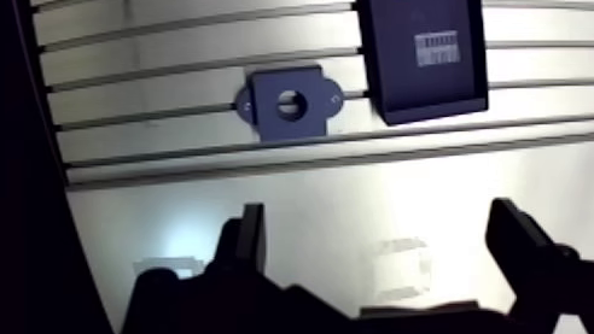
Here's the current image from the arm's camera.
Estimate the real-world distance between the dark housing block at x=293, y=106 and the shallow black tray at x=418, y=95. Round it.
14 cm
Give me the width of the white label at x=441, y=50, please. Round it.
4 cm
